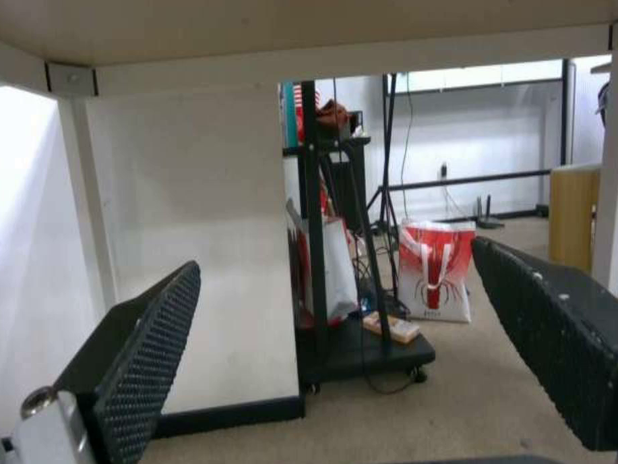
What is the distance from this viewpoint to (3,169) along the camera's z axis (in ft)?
2.580

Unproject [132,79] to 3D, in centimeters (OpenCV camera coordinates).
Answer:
(-36.2, -23.5, 66.6)

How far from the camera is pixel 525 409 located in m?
0.877

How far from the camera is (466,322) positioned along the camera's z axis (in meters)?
1.335

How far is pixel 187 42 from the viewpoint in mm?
584

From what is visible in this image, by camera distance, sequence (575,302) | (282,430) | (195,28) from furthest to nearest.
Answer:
1. (282,430)
2. (195,28)
3. (575,302)

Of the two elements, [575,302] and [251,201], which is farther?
[251,201]

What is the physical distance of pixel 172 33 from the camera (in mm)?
540

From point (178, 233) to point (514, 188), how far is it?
3.187m

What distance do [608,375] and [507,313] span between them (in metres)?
0.035

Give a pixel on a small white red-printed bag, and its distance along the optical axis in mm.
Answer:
(435,272), 1321 mm

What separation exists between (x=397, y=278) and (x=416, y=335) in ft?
1.308

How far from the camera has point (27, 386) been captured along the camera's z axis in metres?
0.858

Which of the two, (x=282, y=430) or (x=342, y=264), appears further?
(x=342, y=264)

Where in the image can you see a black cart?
(359, 342)

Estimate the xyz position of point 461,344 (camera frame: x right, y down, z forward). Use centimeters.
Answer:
(55.7, 31.0, 119.5)

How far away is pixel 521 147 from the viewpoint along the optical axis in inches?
119.19

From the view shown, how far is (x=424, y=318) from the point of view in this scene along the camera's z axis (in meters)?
1.377

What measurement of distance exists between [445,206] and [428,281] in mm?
1919
